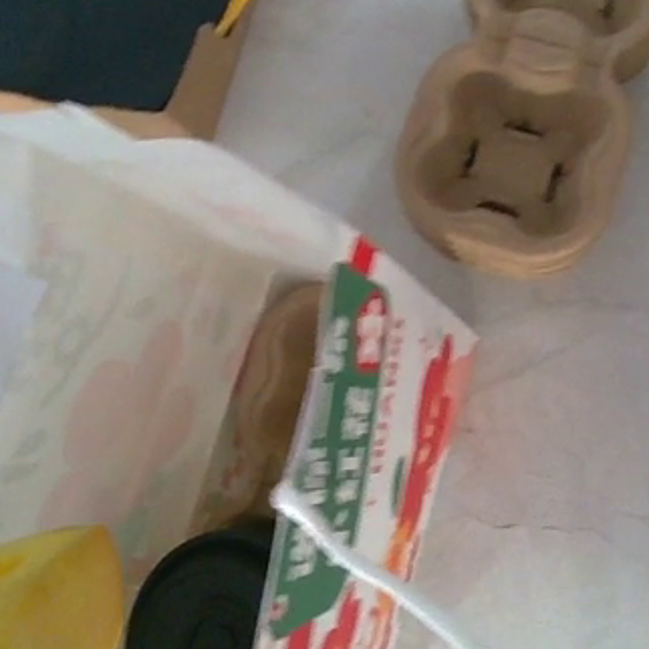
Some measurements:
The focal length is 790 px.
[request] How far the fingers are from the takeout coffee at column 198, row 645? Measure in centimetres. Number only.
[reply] 26.3
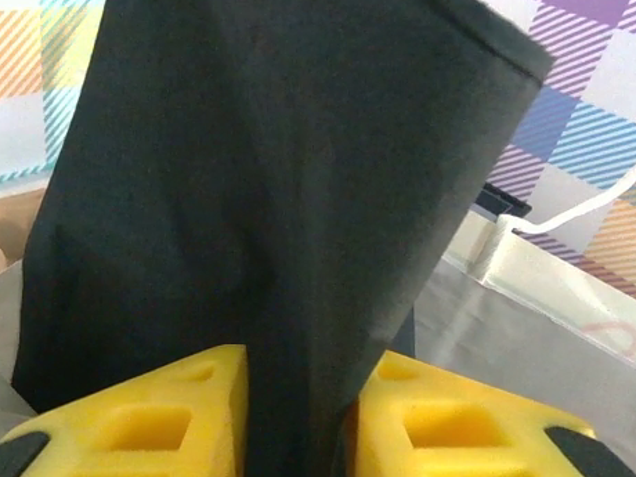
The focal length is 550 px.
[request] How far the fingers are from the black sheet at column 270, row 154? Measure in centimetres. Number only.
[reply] 4.0
